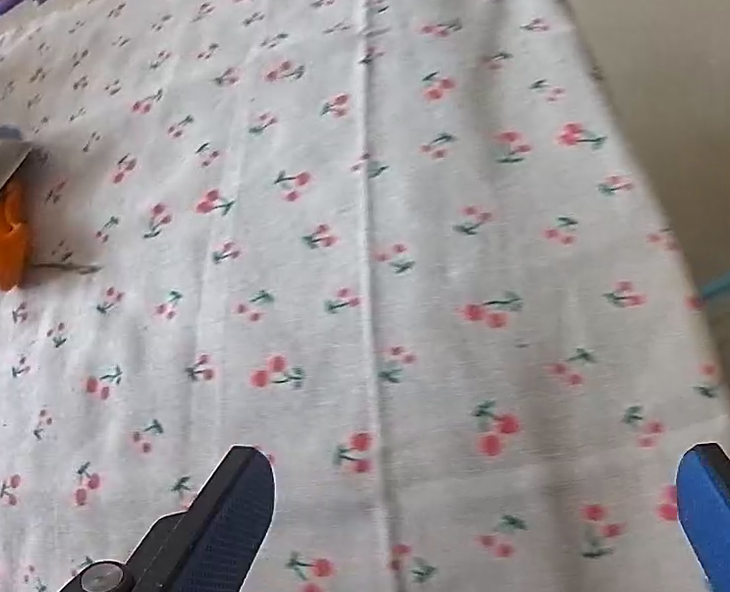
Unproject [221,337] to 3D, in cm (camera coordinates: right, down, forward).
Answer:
(-5.5, 1.5, 22.5)

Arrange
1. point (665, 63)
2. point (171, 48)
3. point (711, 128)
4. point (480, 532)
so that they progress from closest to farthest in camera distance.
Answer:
point (480, 532) → point (171, 48) → point (711, 128) → point (665, 63)

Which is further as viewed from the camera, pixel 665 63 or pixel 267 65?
pixel 665 63

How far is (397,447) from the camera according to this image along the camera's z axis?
0.624 ft

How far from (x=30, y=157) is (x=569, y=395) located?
0.311m

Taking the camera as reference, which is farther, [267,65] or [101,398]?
[267,65]

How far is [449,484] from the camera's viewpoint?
7.12 inches

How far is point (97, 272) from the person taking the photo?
0.257 meters

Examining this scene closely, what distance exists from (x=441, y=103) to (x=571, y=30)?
83mm

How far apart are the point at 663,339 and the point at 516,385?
54 millimetres

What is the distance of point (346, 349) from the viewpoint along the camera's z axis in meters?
0.210

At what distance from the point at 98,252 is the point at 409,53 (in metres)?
0.171

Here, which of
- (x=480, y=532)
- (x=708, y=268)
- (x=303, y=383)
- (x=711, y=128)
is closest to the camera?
(x=480, y=532)

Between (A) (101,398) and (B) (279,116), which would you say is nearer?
(A) (101,398)

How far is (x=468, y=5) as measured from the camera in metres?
0.279

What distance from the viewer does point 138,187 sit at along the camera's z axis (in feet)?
0.894

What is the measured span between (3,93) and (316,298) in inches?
12.02

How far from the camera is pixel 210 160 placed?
0.267m

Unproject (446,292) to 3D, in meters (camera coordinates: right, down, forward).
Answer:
(0.028, -0.001, 0.210)

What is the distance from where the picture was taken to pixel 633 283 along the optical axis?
0.656 feet

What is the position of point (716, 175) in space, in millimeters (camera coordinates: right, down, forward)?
(367, -130, 552)

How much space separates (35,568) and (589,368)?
0.229m

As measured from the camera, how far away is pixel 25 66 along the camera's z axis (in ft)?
1.177
